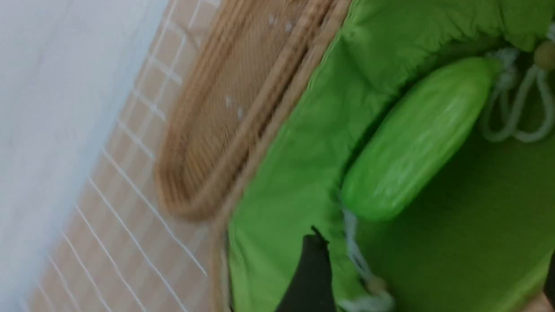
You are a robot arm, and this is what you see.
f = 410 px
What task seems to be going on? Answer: A gripper seems to be picking up or placing a green vegetable-like object in a cloth-lined basket.
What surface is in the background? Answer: A beige surface with a white grid pattern.
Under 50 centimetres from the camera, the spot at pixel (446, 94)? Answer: Yes.
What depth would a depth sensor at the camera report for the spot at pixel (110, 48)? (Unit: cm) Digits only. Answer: 44.9
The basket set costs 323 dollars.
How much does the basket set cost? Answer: The basket set costs 323 dollars.
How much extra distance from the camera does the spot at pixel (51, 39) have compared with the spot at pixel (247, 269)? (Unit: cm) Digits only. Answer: 18.0
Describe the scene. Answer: A smooth, green, elongated object that looks like a vegetable lies on green fabric lining a basket, with white cords and wooden beads nearby. A brown woven basket or tray sits beside it on a beige surface with white grid lines. Dark gripper tips show at the bottom and right edges.
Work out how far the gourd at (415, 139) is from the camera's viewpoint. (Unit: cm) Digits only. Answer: 22.5
